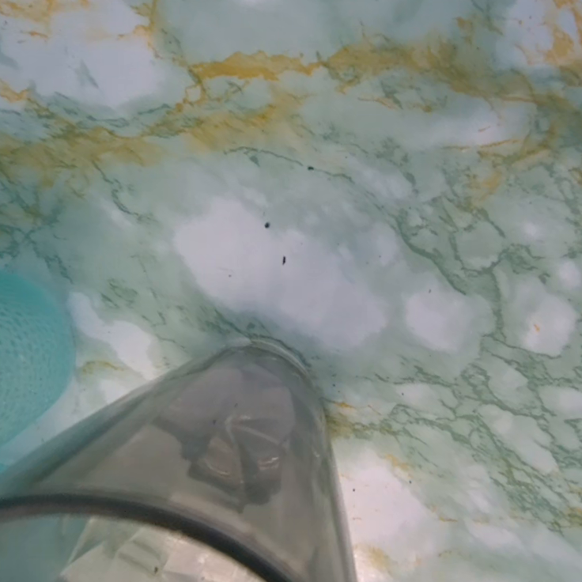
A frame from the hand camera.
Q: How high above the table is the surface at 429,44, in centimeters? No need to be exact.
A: ~0 cm
